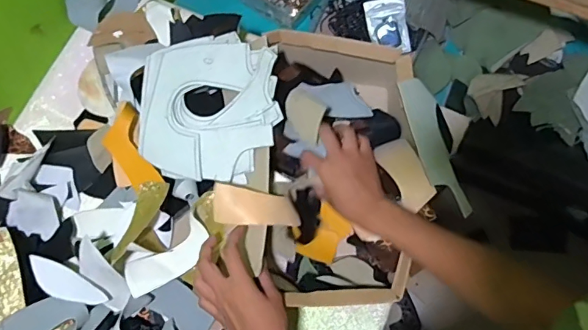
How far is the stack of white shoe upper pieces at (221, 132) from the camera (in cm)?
61.1
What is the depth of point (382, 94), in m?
0.550
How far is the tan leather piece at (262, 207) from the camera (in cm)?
55.3
